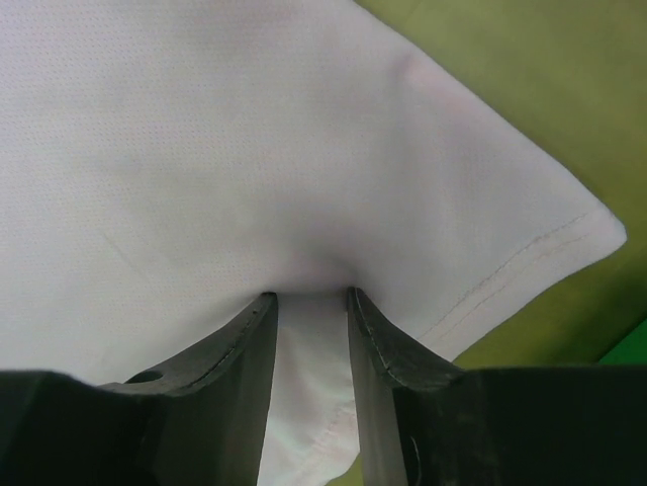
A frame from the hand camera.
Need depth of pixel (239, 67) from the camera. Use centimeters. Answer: 12.0 cm
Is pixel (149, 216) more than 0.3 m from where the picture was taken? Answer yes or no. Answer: No
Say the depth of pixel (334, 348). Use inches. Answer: 6.9 in
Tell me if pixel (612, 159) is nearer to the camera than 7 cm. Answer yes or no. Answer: No
